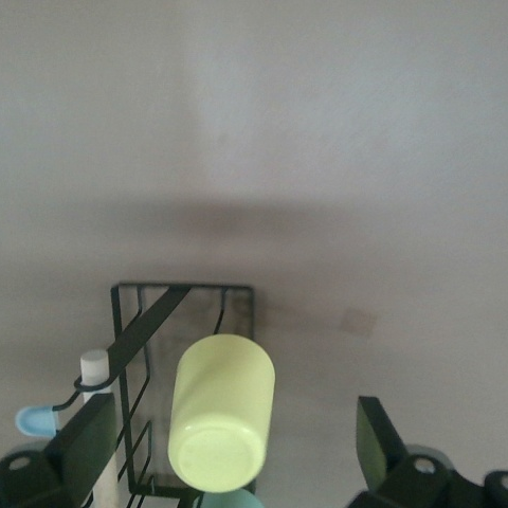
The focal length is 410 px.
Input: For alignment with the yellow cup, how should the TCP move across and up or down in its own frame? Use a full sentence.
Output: The lateral and vertical move bringing the gripper in line with the yellow cup is 1.4 cm left and 3.3 cm down.
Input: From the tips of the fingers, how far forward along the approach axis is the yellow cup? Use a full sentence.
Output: The fingertips would come level with the yellow cup after a forward move of 5.9 cm.
